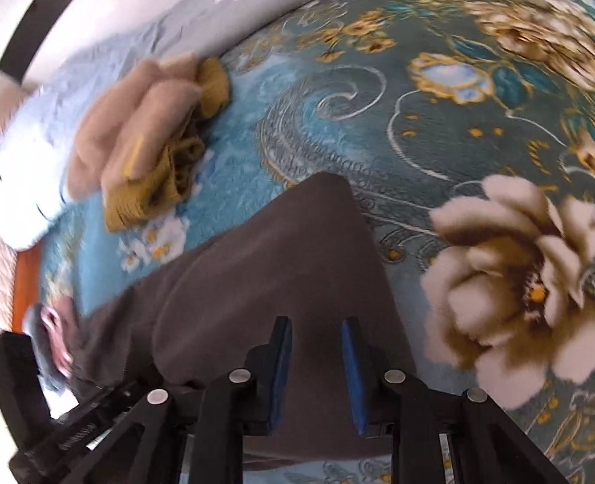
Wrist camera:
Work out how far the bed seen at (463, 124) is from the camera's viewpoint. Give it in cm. 17.4cm
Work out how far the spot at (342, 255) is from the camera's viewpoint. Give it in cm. 17.1cm
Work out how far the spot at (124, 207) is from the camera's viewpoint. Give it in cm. 28.5cm
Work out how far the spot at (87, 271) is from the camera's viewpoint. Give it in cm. 43.0cm
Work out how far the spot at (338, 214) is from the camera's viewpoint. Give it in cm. 18.5cm
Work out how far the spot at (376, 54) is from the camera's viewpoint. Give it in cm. 23.5cm
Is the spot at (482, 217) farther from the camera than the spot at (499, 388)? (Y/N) Y
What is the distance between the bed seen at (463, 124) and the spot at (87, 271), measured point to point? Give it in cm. 63.0cm
